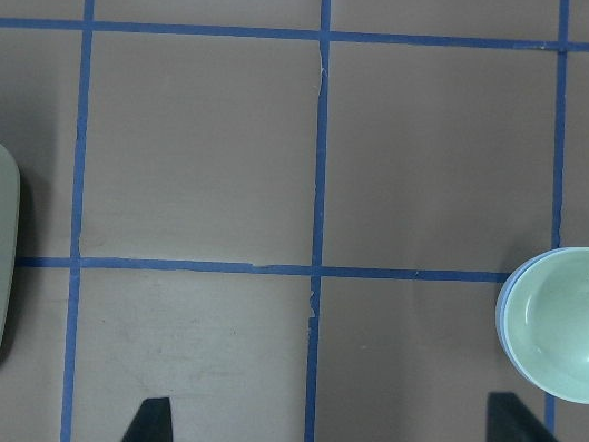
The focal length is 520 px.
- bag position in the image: Bag not found
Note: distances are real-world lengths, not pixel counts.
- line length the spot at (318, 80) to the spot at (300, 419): 342 millimetres
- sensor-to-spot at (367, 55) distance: 528 millimetres
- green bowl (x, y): (585, 326)
